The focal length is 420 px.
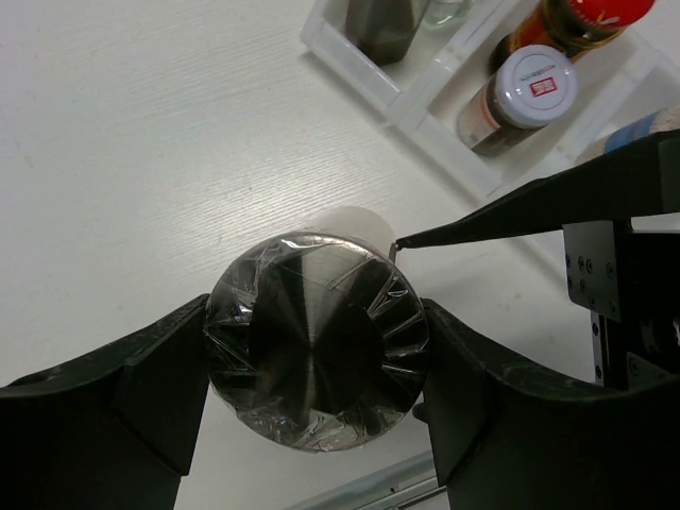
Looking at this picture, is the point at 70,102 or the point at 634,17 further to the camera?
the point at 70,102

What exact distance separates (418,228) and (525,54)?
0.17 meters

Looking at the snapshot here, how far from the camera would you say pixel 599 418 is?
4.7 cm

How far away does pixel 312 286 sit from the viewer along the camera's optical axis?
0.12m

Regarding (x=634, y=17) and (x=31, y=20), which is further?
(x=31, y=20)

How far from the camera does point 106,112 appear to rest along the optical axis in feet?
1.27

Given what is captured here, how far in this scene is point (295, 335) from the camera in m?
0.12

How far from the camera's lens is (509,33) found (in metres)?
0.40

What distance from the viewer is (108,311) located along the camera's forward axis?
1.246 feet

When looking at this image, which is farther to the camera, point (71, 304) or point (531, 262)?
point (531, 262)

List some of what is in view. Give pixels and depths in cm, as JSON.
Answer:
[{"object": "white-lidded brown jar", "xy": [526, 89], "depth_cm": 31.5}]

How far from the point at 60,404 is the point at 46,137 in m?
0.41

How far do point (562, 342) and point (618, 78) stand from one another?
0.24 metres

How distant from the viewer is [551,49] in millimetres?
319

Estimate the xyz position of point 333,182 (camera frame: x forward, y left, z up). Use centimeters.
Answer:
(40.0, -0.1, 7.3)

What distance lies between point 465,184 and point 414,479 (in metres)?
0.28

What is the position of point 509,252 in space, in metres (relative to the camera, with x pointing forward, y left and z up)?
(0.408, -0.174, 0.007)

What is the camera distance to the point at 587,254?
17.5 cm
